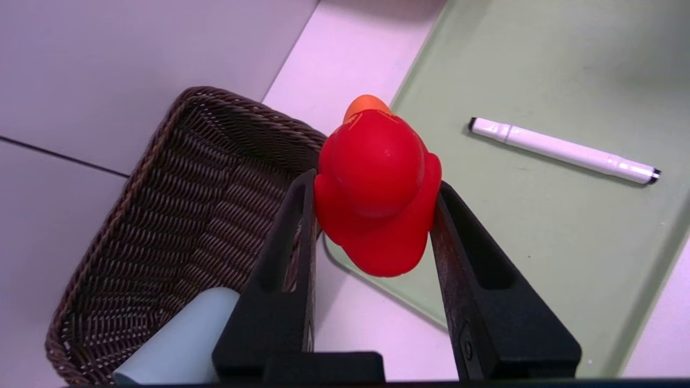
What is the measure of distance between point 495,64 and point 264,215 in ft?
0.95

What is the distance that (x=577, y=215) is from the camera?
29.3 centimetres

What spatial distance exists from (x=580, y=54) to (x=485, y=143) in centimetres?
11.8

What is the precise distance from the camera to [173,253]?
1.282 feet

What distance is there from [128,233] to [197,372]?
0.525 ft

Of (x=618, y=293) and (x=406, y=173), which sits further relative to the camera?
(x=618, y=293)

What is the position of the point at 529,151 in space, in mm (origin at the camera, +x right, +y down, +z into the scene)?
(170, -41, 317)

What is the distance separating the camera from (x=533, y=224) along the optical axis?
0.994 feet

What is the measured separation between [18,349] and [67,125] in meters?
0.22

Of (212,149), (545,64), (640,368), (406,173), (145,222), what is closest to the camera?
(406,173)

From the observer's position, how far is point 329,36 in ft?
1.42

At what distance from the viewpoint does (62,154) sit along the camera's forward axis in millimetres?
287

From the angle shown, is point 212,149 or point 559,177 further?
point 212,149

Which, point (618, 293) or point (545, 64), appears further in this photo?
point (545, 64)

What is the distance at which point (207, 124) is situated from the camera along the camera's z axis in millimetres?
360

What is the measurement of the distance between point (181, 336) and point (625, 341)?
35.2cm

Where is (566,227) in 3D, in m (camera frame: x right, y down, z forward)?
(0.189, 0.027, 0.294)

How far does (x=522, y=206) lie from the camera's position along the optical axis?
0.31m

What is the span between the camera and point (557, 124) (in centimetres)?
31.4

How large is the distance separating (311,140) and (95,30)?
0.19 m

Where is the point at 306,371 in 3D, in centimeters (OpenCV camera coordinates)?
(-0.6, 2.7, 5.3)

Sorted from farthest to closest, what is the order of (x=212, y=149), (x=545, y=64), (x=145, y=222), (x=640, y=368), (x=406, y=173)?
1. (x=212, y=149)
2. (x=145, y=222)
3. (x=545, y=64)
4. (x=640, y=368)
5. (x=406, y=173)

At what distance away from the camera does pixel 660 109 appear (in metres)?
0.29
